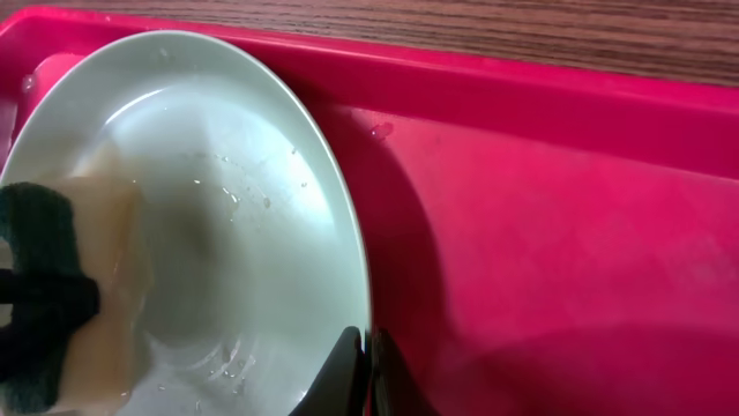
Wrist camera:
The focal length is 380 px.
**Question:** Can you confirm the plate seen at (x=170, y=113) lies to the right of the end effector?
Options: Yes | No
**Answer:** No

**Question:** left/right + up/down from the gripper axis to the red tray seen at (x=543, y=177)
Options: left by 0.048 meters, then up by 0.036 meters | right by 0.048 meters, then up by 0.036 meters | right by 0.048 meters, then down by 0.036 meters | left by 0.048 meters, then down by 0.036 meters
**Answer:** right by 0.048 meters, then up by 0.036 meters

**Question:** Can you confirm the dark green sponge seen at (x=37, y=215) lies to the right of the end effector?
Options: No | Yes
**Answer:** No

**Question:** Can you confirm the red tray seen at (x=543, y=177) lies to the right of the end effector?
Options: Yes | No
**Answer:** Yes

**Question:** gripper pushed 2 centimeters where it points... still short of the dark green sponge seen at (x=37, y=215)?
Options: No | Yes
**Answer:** Yes

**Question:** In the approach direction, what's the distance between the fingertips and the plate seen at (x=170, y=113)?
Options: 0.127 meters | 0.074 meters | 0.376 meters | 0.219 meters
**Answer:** 0.074 meters

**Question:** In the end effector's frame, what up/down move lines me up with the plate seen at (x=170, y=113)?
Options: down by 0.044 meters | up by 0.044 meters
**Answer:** up by 0.044 meters

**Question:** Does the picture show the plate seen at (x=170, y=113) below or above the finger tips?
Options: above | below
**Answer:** above

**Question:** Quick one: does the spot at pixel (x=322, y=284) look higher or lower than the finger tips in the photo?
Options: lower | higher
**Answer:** higher

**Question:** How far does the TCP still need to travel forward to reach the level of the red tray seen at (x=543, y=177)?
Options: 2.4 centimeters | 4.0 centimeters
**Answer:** 2.4 centimeters

